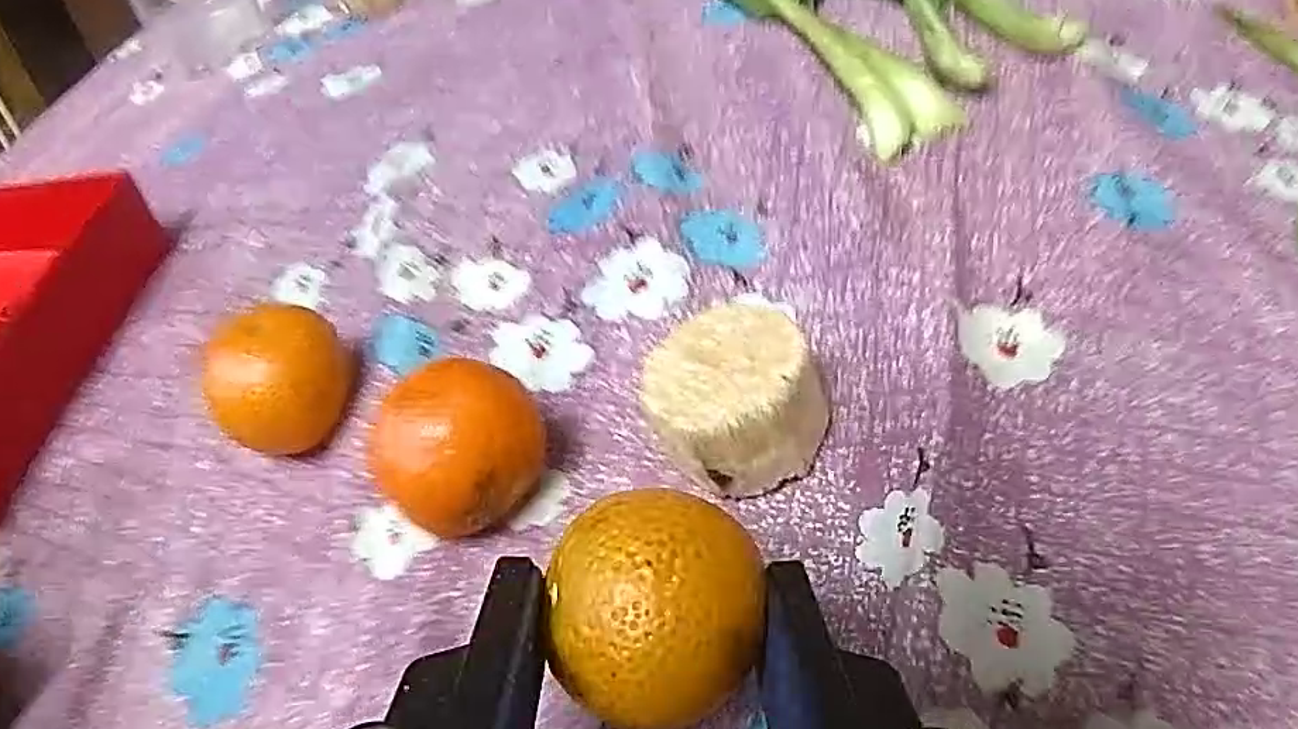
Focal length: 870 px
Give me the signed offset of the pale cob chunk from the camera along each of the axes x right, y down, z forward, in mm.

(16, 6, 147)

